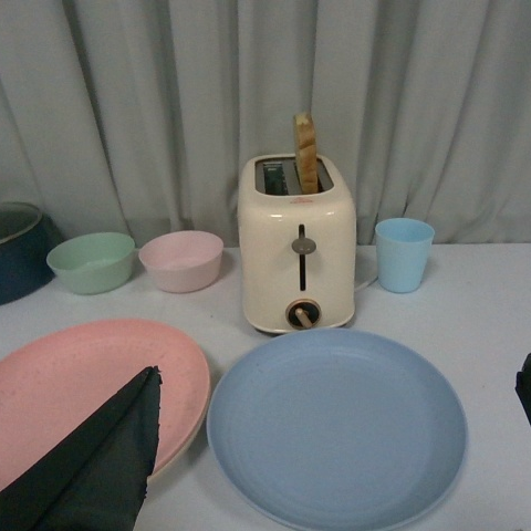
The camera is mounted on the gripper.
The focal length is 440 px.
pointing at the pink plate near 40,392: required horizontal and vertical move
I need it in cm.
left 25.7, then down 25.8
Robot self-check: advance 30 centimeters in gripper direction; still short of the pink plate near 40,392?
no
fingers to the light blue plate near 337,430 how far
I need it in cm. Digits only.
32.5
